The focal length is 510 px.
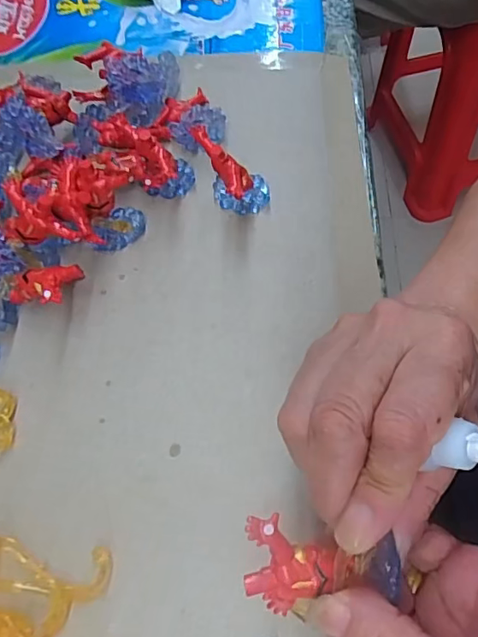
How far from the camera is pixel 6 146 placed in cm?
36.1

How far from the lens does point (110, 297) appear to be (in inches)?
12.49

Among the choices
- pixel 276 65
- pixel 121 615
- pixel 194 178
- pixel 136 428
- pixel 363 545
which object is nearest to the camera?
pixel 363 545

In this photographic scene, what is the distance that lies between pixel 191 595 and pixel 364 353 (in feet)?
0.47

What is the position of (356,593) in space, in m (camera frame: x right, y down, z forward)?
(0.042, 0.092, 0.177)

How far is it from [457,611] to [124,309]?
22.3 centimetres

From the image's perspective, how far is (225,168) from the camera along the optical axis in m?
0.30

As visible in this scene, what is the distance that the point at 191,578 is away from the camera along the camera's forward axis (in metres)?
0.25

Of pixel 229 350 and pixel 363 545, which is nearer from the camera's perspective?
pixel 363 545

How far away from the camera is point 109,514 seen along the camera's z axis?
0.27 m

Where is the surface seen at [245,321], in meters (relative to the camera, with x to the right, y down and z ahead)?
(0.007, 0.000, 0.297)

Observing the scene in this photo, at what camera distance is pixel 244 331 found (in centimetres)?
29.5

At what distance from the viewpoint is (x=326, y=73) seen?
38.3cm

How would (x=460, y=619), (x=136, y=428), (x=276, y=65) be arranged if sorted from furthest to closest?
1. (x=276, y=65)
2. (x=136, y=428)
3. (x=460, y=619)

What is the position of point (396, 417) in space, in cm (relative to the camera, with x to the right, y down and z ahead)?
(5.1, 3.1, 16.0)

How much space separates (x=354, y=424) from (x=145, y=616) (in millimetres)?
147

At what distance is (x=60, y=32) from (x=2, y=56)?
0.05 metres

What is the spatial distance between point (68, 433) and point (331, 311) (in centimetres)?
15.1

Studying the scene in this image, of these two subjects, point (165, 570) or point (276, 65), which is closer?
point (165, 570)

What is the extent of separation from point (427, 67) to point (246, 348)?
1215 millimetres

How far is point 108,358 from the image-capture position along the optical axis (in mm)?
302

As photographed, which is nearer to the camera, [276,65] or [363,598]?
[363,598]

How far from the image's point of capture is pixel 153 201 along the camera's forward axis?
34.1 cm
